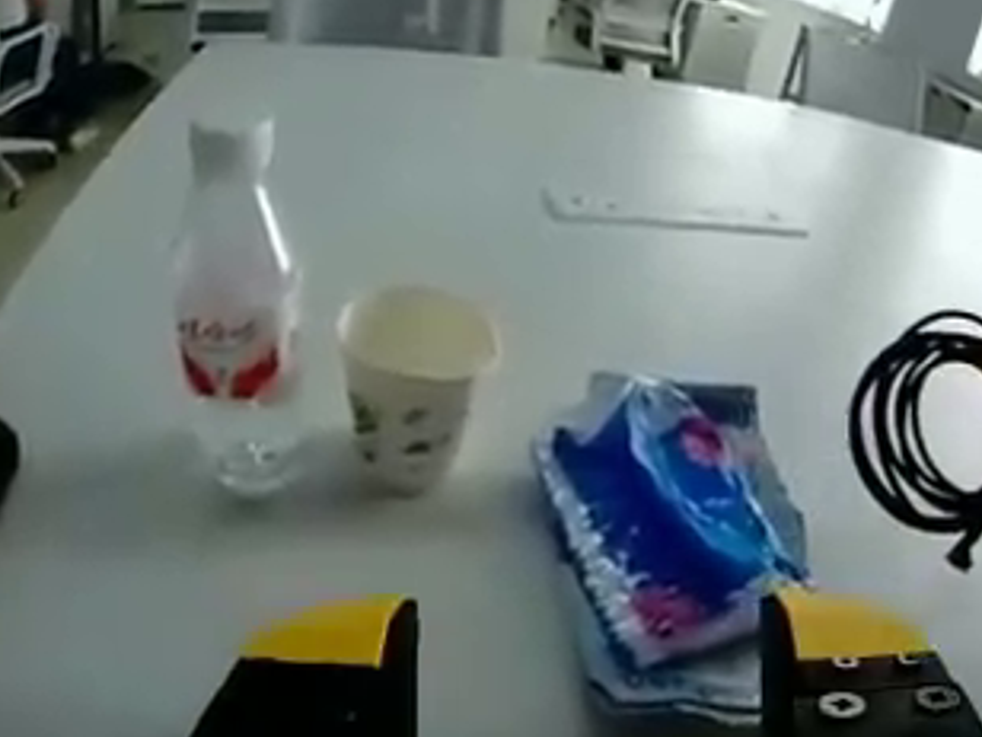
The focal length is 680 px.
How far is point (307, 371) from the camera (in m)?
0.365
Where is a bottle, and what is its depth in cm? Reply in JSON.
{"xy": [234, 266], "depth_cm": 22.5}
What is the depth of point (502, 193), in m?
0.623
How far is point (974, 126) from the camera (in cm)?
225.6
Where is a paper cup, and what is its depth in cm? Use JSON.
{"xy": [419, 342], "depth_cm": 31.7}
